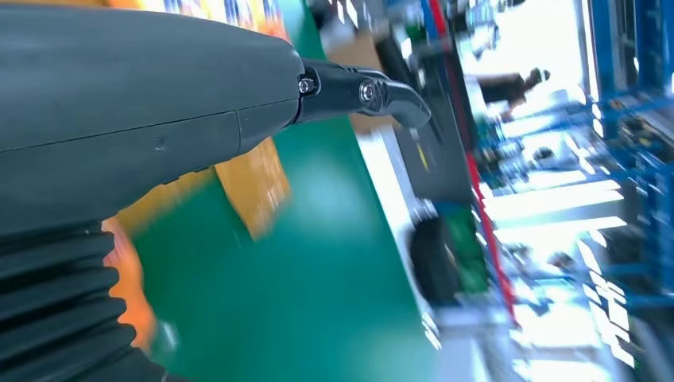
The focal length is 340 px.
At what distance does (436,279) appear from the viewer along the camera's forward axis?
1.074 meters
